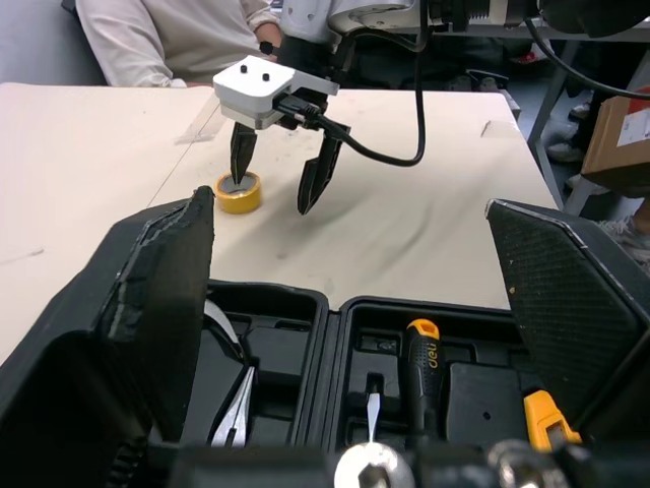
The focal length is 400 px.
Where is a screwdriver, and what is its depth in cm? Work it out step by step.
Location: (423, 361)
Edge pixels: (402, 383), (441, 383)
Size in pixels = 441 − 402 = 39 px
Physical size ≈ 2.2 cm
Depth = focal length × physical size / size in pixels = 400 × 2.2 / 39 = 22.6 cm
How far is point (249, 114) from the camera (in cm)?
29.6
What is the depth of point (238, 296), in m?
0.288
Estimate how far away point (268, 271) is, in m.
0.330
